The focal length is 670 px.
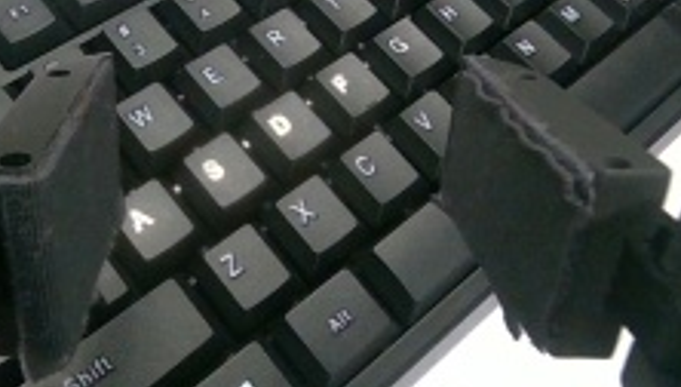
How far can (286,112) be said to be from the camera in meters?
0.148

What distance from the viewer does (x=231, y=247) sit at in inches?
5.21

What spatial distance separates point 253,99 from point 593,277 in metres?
0.087

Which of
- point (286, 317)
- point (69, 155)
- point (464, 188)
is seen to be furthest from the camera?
point (286, 317)

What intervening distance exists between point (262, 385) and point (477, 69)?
67 mm

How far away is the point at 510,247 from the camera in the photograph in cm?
9.7

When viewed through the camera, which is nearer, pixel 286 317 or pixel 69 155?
pixel 69 155

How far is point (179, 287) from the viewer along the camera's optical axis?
126 millimetres

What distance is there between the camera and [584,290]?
8.6 centimetres

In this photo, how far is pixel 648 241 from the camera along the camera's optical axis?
84 mm

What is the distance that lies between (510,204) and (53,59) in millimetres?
103

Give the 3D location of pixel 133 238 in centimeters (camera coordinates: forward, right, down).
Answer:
(12.8, -4.1, 0.9)

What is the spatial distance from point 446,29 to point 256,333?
0.089m

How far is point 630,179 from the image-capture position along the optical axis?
0.081 meters

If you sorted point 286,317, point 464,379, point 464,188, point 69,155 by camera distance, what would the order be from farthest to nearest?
point 464,379 > point 286,317 > point 464,188 > point 69,155

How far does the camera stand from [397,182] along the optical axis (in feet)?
0.485

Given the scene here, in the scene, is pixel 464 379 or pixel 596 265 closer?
pixel 596 265

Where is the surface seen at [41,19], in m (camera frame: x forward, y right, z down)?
(0.142, -0.068, -0.040)

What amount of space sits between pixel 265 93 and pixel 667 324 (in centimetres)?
9.9

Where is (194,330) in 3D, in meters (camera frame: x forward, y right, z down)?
(0.124, -0.028, 0.026)

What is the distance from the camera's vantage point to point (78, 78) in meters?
0.095

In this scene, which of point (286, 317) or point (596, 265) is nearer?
point (596, 265)

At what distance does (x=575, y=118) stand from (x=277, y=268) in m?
0.064
